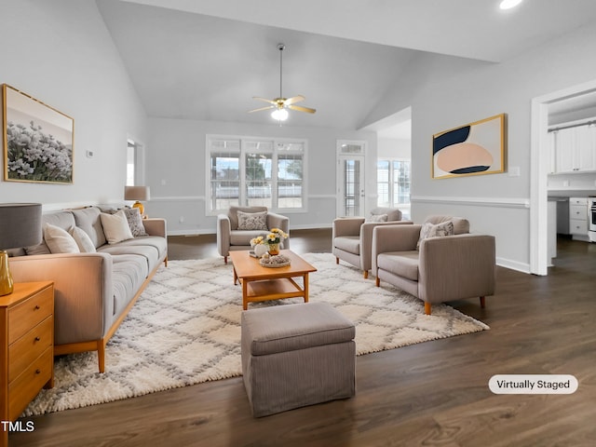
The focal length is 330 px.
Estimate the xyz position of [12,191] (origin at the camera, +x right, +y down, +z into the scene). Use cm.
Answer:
(-239, -27, 276)

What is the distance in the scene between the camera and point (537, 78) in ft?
13.1

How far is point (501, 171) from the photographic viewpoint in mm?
4488

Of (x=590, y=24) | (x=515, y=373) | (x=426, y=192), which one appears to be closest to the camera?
(x=515, y=373)

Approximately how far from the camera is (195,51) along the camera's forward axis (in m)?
5.72

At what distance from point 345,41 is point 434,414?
19.5ft

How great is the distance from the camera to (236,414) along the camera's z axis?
5.11 feet

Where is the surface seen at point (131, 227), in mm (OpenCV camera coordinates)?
(-2199, 55, 4355)

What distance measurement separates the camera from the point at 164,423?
1499 mm

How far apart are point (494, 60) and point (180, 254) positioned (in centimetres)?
542

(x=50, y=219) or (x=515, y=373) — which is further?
(x=50, y=219)

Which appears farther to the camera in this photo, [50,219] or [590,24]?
[590,24]

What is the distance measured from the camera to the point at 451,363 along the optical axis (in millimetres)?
2012

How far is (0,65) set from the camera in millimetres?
2557

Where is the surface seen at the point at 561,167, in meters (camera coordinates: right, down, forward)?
(5.83, -1.25, 7.29)

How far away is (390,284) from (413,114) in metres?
4.22

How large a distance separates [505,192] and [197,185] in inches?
251

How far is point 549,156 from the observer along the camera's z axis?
7.50 meters

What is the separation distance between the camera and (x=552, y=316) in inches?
108

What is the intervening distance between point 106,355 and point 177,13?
4842mm

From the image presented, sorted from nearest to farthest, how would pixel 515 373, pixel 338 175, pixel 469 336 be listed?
pixel 515 373 → pixel 469 336 → pixel 338 175

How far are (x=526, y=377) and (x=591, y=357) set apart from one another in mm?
611
